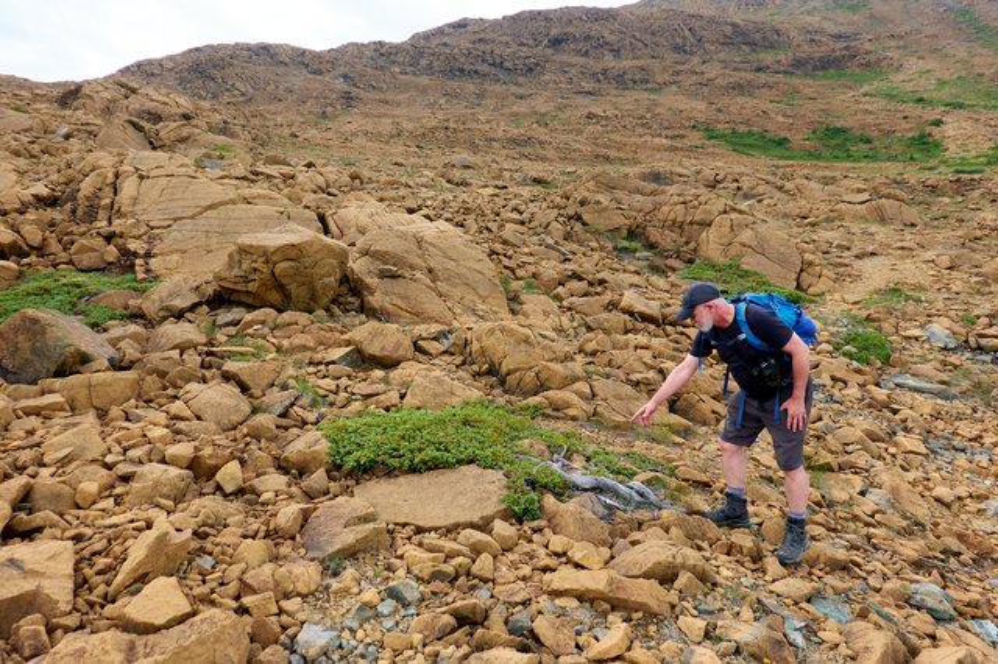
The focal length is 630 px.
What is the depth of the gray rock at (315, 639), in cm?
309.7
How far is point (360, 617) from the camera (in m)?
3.268
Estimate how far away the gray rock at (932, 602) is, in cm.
413.3
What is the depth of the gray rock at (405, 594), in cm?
342.2
